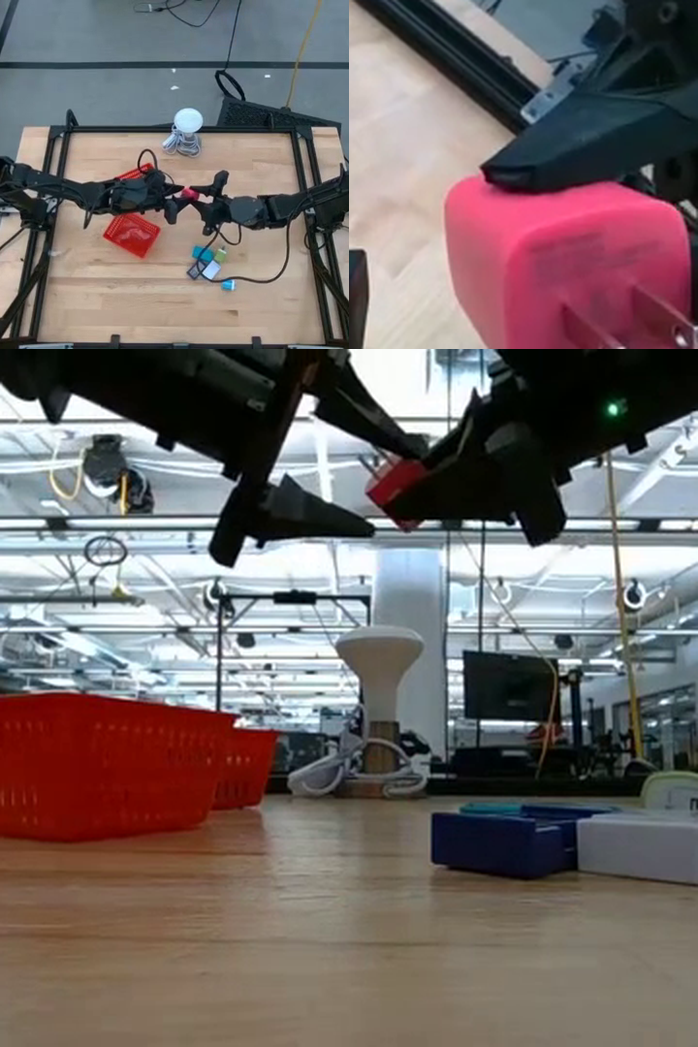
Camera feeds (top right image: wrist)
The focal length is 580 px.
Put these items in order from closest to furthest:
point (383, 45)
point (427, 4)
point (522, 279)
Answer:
point (522, 279), point (383, 45), point (427, 4)

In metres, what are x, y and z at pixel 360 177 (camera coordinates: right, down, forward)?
(-0.114, 0.002, 0.399)

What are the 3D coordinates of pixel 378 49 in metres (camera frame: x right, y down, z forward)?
(-0.133, -0.114, 0.520)

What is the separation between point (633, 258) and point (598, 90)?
46 millimetres

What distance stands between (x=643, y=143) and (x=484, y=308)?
0.044 m

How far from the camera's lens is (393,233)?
15.05 inches

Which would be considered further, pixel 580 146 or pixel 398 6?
pixel 398 6

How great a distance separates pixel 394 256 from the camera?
0.370m

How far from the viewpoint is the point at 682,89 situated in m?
0.120

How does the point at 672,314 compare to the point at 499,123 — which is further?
the point at 499,123

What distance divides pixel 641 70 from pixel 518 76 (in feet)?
1.524

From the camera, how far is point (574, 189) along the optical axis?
108 mm

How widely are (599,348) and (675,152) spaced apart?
44 mm

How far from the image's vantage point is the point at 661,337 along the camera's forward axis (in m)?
0.101

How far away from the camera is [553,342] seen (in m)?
0.098

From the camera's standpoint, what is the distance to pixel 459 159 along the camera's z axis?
18.84 inches

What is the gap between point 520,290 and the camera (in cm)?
9.5

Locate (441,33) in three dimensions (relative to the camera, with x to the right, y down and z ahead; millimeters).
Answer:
(-83, -142, 578)

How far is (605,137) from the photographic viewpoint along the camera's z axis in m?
0.111

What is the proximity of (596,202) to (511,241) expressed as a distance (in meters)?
0.017

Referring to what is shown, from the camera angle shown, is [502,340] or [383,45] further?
[383,45]

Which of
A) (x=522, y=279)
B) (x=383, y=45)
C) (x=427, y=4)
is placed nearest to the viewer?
(x=522, y=279)
